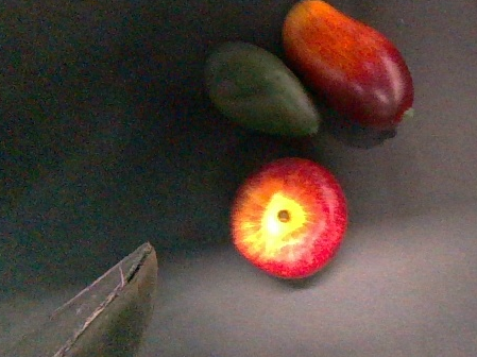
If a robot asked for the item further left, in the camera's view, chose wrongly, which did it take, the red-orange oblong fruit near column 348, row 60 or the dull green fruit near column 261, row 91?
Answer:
The red-orange oblong fruit.
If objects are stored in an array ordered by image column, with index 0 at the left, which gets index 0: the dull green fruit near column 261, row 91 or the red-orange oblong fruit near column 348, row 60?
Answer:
The dull green fruit.
